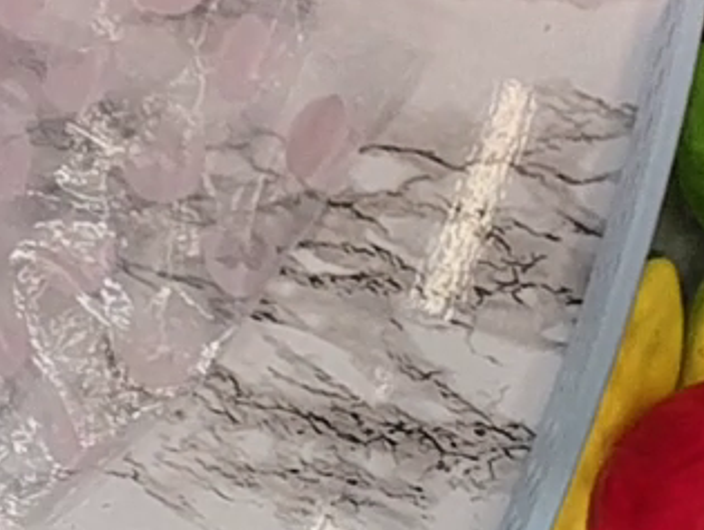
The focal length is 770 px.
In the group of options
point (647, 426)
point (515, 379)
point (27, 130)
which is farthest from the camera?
point (27, 130)

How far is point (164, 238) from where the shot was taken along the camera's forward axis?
0.260 meters

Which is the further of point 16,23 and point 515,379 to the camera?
point 16,23

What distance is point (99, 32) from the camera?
271 millimetres

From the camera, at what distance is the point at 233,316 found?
0.256m

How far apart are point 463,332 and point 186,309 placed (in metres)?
0.093

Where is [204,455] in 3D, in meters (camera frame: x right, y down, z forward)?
(-0.049, 0.064, 0.252)

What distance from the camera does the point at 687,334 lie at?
8.31 inches

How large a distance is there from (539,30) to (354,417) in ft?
0.480

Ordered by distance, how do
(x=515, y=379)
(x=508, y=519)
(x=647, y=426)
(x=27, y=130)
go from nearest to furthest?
(x=647, y=426) → (x=508, y=519) → (x=515, y=379) → (x=27, y=130)

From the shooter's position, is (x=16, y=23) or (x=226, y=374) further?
(x=16, y=23)

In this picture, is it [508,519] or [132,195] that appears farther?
[132,195]

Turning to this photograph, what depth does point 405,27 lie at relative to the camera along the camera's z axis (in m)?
0.261

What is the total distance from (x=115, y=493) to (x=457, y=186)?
0.517 feet

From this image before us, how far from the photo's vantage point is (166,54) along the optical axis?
26.7cm

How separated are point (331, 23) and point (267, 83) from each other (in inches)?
1.24

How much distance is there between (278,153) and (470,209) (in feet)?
0.220

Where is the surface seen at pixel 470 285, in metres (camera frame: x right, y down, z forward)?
(0.039, 0.006, 0.250)

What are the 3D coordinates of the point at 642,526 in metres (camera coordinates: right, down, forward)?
(0.065, 0.055, 0.154)

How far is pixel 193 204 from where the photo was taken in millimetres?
261

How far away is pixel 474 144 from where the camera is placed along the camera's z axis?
25.5cm

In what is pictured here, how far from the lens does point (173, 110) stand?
265 mm

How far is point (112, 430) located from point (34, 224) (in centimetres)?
8.1
